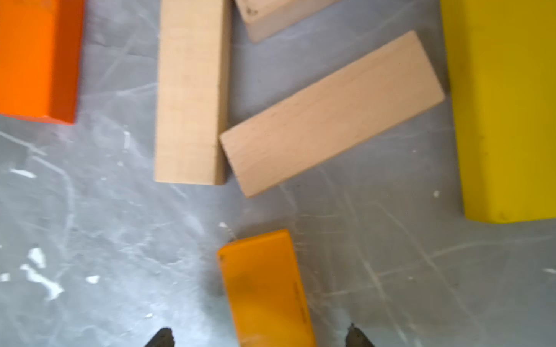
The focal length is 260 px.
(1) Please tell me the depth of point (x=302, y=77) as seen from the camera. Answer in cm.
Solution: 11.4 centimetres
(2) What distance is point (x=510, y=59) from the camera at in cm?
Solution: 9.5 centimetres
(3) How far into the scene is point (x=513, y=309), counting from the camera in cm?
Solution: 10.5 centimetres
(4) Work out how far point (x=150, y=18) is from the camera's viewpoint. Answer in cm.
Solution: 11.8 centimetres
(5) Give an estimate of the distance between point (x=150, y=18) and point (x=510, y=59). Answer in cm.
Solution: 13.9 centimetres
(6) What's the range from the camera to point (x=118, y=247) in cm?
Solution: 11.2 centimetres
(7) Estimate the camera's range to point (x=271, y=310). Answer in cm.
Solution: 9.3 centimetres
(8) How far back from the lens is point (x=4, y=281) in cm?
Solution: 11.3 centimetres
